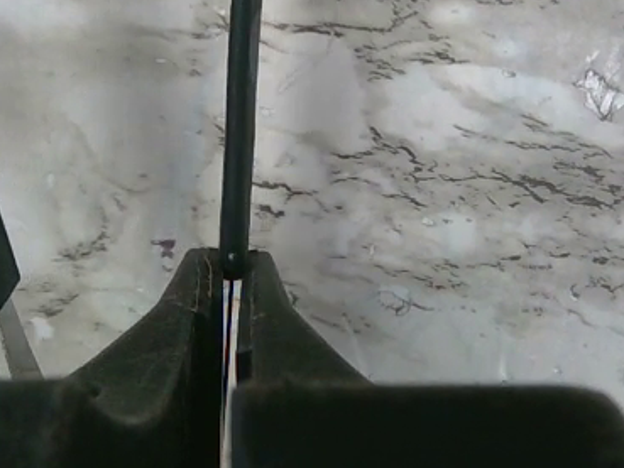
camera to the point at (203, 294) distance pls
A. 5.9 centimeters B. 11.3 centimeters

B.

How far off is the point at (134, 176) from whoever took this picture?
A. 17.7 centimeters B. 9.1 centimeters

A.

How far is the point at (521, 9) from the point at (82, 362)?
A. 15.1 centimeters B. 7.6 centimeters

A.

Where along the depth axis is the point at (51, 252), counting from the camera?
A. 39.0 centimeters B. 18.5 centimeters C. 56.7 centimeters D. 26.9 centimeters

B.

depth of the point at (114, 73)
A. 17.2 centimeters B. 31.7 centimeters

A.

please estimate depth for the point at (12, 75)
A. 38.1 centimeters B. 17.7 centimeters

B.

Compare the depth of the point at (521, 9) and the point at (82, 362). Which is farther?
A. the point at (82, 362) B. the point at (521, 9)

A.

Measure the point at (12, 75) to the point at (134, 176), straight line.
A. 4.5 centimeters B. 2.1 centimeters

A.

